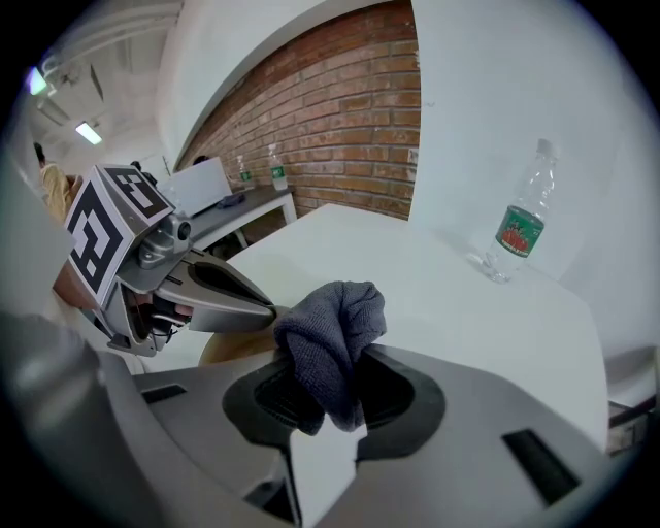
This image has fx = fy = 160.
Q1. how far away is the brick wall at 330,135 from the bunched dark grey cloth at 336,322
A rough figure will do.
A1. Around 66 cm

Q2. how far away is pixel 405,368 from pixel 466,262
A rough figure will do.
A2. Around 27 cm

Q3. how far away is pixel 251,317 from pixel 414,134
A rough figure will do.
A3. Around 58 cm

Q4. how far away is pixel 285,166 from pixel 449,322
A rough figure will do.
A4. Around 90 cm

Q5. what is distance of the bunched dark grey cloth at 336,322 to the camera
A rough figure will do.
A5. Around 10 cm

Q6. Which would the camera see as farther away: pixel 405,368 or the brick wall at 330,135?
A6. The brick wall at 330,135

